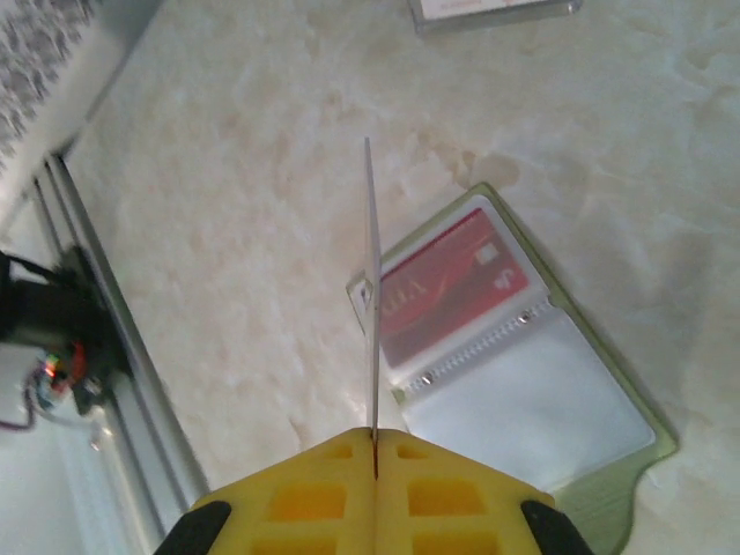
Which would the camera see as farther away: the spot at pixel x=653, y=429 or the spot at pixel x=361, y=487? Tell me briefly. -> The spot at pixel x=653, y=429 is the farther one.
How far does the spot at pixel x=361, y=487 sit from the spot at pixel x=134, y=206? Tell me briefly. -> My estimate is 47.8 centimetres.
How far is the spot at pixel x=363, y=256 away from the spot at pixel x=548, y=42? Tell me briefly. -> Estimated: 16.4 centimetres.
